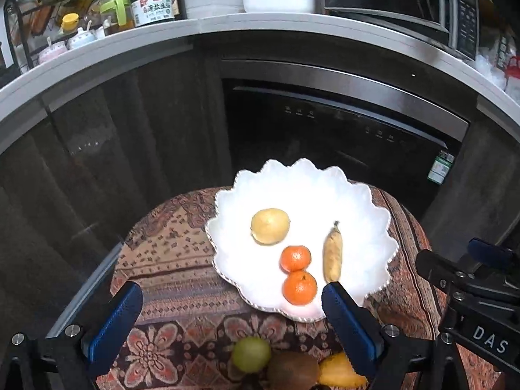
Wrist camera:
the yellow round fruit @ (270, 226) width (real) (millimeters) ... 60
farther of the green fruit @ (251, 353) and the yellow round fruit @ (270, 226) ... yellow round fruit
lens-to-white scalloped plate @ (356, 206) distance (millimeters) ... 345
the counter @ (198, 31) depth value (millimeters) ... 373
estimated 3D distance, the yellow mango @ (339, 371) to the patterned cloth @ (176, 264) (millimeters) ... 286
